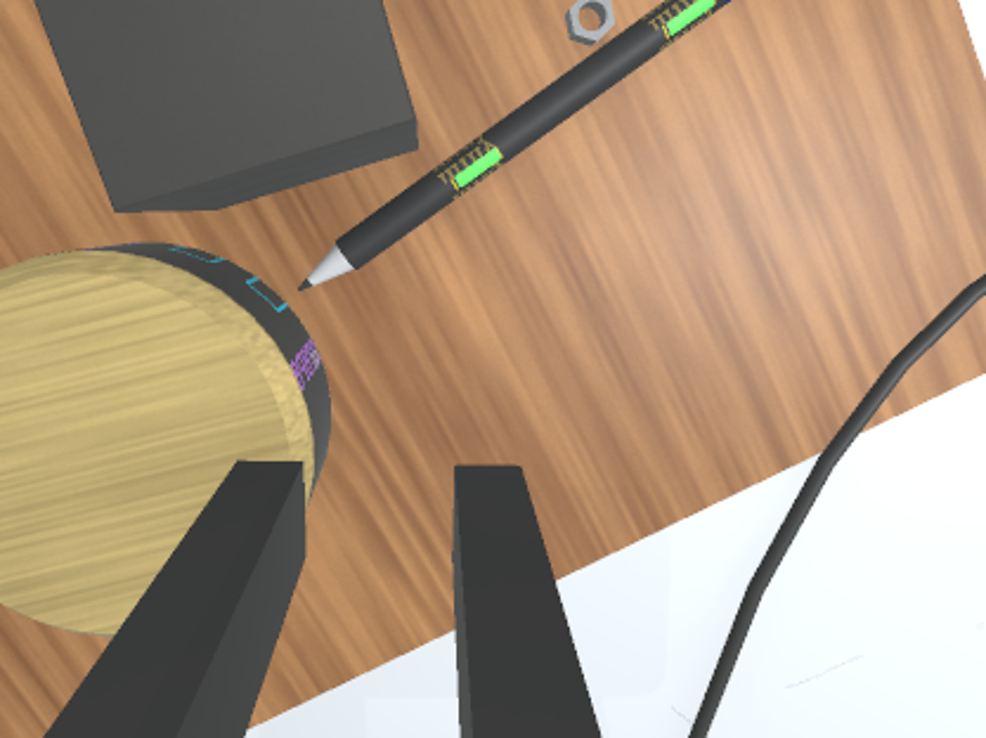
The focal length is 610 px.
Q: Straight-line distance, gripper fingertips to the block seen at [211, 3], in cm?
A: About 9.5 cm.
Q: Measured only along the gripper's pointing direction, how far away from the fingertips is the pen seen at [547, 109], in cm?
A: About 3.3 cm.
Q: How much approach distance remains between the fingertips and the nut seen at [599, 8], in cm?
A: About 4.0 cm.
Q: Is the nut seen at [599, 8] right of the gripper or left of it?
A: Right.
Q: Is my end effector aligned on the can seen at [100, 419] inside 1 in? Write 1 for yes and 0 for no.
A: 0
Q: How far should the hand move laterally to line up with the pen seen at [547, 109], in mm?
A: 37 mm to the right.
